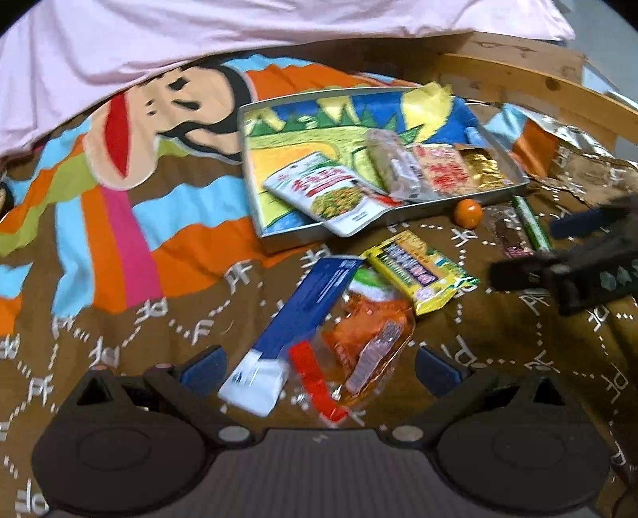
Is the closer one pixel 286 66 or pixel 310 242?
pixel 310 242

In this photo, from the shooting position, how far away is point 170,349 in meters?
0.21

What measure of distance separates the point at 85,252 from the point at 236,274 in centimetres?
20.9

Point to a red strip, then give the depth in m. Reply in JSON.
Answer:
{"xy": [318, 383], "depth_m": 0.189}

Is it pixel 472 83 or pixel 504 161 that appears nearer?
pixel 504 161

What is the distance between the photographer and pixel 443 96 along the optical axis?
0.41 meters

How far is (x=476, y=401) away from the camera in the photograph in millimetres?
71

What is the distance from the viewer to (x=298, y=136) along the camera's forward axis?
394 mm

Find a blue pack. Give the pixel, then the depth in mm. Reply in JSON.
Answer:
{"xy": [307, 302], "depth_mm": 241}

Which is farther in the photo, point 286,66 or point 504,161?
point 286,66

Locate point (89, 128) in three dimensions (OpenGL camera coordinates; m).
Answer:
(-0.391, 0.251, -0.336)

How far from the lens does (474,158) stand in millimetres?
353

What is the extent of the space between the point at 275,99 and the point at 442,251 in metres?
0.33

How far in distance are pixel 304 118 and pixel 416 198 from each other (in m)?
0.24

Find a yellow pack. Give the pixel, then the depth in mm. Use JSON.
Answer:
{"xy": [419, 271], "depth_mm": 230}

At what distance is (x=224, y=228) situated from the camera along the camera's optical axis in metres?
0.31

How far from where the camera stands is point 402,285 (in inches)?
8.84

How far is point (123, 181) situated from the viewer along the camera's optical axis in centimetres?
30.7

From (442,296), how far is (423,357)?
0.09 meters

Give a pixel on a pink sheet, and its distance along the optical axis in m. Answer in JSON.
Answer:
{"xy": [199, 36], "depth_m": 0.388}

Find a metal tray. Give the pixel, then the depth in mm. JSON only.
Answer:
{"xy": [278, 238], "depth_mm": 288}

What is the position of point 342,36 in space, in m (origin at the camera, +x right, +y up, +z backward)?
(0.042, 0.474, -0.438)

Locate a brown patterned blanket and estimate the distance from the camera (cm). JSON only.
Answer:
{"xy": [139, 326], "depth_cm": 22.8}
